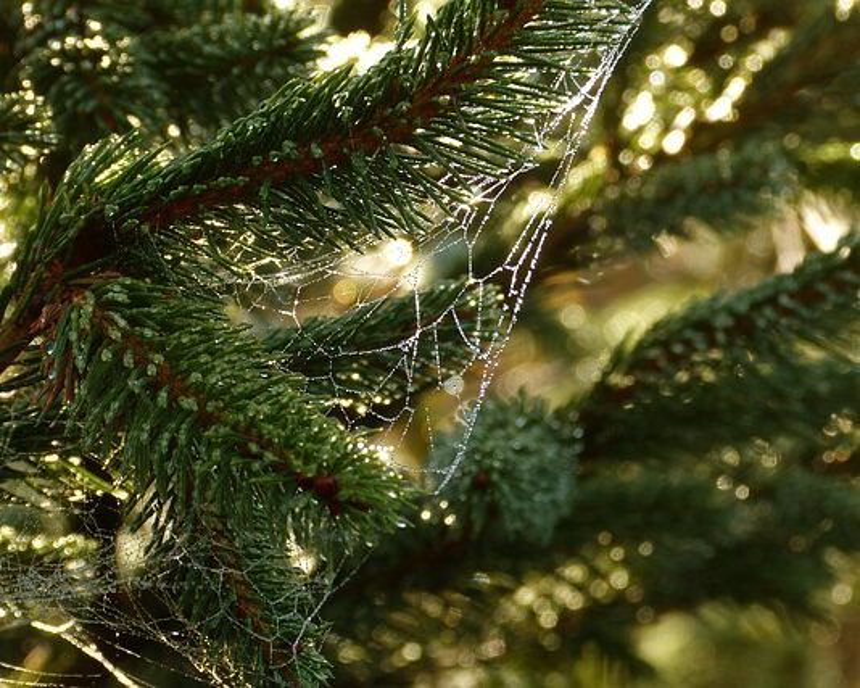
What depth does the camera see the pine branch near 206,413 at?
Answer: ~46.3 cm
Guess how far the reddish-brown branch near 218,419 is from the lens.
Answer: ~46.0 cm
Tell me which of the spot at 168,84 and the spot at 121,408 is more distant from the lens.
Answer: The spot at 168,84
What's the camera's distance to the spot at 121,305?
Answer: ~47.9 cm
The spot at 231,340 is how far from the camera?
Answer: ~48.1 cm
